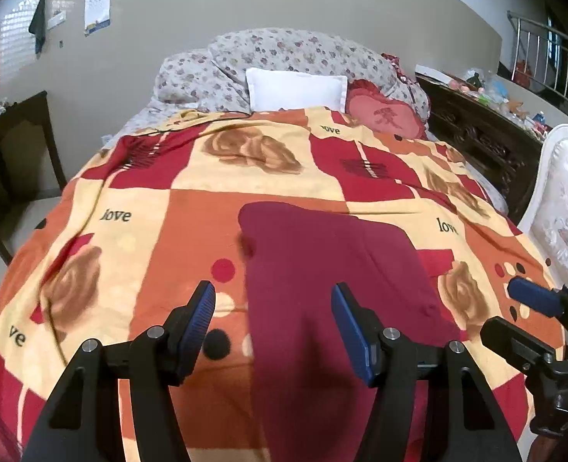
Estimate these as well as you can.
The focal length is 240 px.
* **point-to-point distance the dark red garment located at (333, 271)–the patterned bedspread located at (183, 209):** 21.7cm
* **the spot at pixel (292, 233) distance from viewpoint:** 23.2cm
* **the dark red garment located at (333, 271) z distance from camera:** 20.8cm
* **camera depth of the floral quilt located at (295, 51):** 79.9cm
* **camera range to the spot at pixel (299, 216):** 24.9cm
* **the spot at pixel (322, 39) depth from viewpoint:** 79.6cm
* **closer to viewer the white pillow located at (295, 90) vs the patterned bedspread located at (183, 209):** the patterned bedspread
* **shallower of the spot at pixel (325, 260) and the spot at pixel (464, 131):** the spot at pixel (325, 260)
